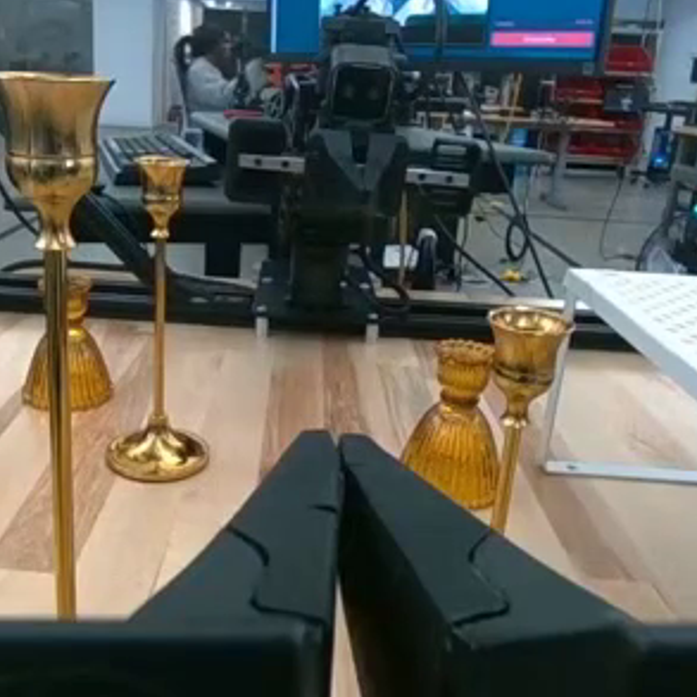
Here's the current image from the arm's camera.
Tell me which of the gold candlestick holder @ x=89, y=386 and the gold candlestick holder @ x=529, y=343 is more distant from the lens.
gold candlestick holder @ x=89, y=386

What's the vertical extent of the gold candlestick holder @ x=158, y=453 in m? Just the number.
0.190

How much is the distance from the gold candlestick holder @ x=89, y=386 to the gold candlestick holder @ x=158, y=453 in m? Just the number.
0.109

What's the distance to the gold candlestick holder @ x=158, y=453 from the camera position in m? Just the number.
0.491

